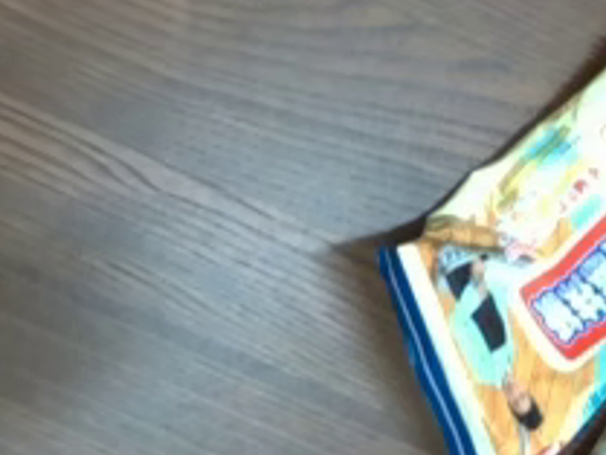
how far away is the spot at pixel (488, 418) from the camera in this shot
Reply in plain English.
From the lens, the spot at pixel (488, 418) is about 449 millimeters away.
Distance of the spot at pixel (47, 288) from the lens? Reply in plain English.
In this image, the depth of the spot at pixel (47, 288) is roughly 448 millimeters.
camera to the spot at pixel (552, 383) distance pls
Reply in plain English.
Seen from the camera, the spot at pixel (552, 383) lies at a depth of 466 millimeters.
Give me the depth of the spot at pixel (436, 389). Reply in plain English.
The image puts the spot at pixel (436, 389) at a depth of 449 millimeters.
What's the camera's distance to the spot at pixel (549, 152)? Reply in plain English.
The spot at pixel (549, 152) lies at roughly 492 millimeters from the camera.
Give me the depth of the spot at pixel (18, 7). Reply in plain English.
The z-distance from the camera to the spot at pixel (18, 7) is 446 millimeters.
